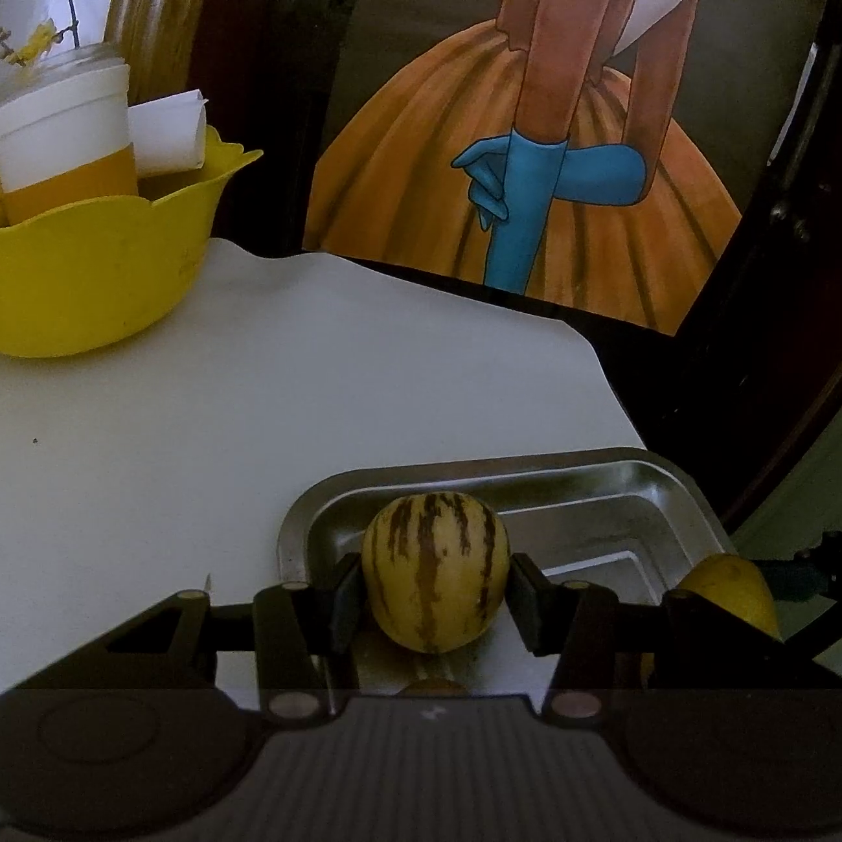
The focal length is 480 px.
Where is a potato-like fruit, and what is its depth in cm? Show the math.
Pixel: (436, 554)
Endpoints: (363, 572), (507, 572)
Apparent size = 507 - 363 = 144 px
Actual size ~ 4.3 cm
Depth = focal length * actual size / apparent size = 480 * 4.3 / 144 = 14.3 cm
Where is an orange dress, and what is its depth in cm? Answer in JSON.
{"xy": [389, 200], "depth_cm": 53.2}
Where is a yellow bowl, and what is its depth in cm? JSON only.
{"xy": [76, 279], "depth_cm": 16.3}
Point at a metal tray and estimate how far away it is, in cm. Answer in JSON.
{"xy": [619, 519], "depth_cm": 22.2}
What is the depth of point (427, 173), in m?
0.511
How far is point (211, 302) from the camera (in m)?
0.277
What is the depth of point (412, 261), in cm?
59.9
